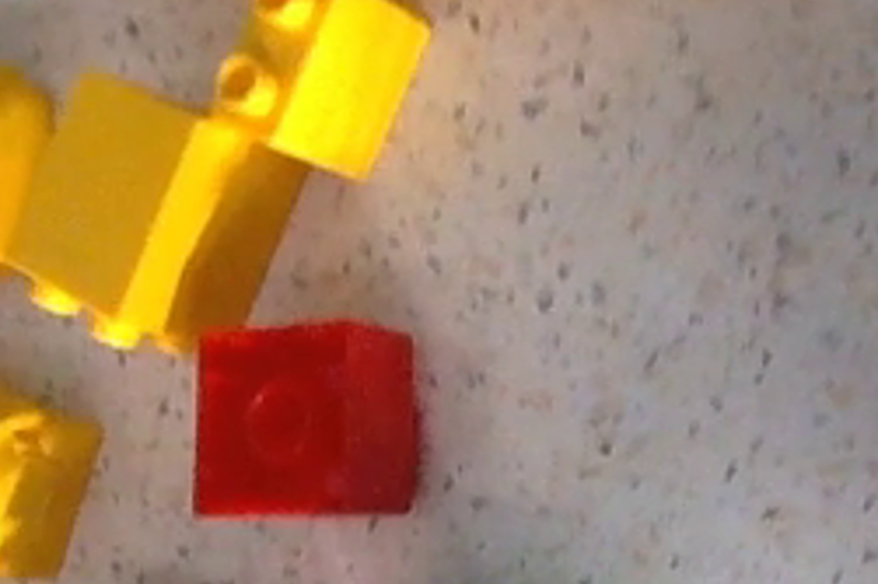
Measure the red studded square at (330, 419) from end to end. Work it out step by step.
Actual size: about 3.7 cm
Endpoints: (197, 419), (418, 419)
Size in pixels = 418 - 197 = 221 px
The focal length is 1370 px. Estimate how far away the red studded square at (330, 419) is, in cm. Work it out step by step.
Depth = focal length * actual size / size in pixels = 1370 * 3.7 / 221 = 22.9 cm
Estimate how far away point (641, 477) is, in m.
0.22
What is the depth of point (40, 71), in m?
0.29
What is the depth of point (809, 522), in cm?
21.1
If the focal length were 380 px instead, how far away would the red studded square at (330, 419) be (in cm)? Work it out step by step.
Depth = focal length * actual size / size in pixels = 380 * 3.7 / 221 = 6.4 cm
